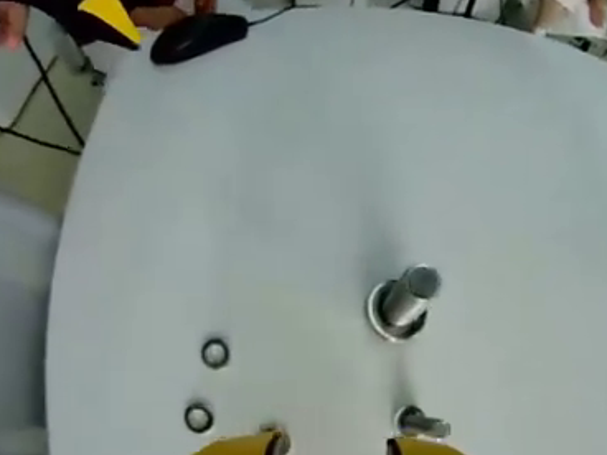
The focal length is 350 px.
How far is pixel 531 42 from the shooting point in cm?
37.6

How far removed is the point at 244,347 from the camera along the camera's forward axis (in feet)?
0.66

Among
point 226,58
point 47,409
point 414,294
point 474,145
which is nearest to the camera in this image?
point 414,294

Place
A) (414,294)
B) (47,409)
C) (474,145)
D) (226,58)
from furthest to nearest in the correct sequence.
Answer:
(226,58) → (474,145) → (47,409) → (414,294)

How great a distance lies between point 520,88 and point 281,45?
10.42 inches

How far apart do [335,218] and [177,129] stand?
0.541ft

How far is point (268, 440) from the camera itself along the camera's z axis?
0.09 metres

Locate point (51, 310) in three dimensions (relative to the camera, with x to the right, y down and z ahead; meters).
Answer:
(-0.198, 0.055, 0.217)

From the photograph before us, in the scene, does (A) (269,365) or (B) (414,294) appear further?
(A) (269,365)

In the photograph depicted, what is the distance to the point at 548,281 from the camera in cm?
21.4

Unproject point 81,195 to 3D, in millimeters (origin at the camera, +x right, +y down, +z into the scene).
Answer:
(-195, -37, 266)

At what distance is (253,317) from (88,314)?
4.99 inches

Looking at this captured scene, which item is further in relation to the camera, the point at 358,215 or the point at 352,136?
the point at 352,136

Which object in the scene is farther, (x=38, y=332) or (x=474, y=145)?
(x=474, y=145)

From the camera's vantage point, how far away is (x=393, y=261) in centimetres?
22.5

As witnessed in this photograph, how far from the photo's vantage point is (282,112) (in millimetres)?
291

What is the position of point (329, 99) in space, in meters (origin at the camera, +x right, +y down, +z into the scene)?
(0.022, -0.115, 0.298)

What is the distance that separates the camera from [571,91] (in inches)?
12.89

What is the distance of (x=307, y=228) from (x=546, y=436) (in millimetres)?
223

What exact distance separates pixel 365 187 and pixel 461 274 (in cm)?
9.2

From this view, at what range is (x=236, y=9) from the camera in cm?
87.9

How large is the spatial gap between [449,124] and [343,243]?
0.508 feet

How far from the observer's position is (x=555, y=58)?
0.36 meters
